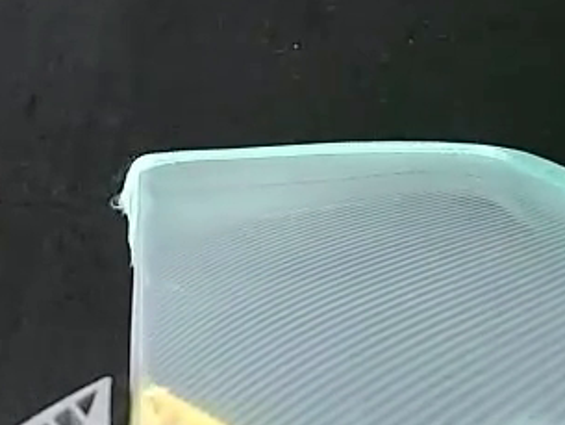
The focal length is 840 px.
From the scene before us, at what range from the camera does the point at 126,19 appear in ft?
0.735

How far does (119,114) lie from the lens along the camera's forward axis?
0.224m

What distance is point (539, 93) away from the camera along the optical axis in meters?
0.241

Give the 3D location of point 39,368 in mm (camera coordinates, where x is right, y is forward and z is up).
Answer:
(-66, 221, -42)

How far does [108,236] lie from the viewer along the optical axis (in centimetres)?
22.4

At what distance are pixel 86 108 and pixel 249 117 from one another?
44 millimetres

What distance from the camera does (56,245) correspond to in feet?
0.727

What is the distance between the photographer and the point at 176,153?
0.742 ft

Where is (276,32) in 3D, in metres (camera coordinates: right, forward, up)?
(-0.002, 0.230, 0.048)

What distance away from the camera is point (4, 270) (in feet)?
0.720

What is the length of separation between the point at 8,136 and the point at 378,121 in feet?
0.327

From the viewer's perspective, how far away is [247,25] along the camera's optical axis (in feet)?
0.751

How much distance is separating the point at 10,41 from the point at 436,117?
4.57 inches

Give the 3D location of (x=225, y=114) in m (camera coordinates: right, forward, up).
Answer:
(-0.015, 0.228, 0.026)

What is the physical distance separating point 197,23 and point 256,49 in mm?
17

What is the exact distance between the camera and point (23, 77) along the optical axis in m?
0.220
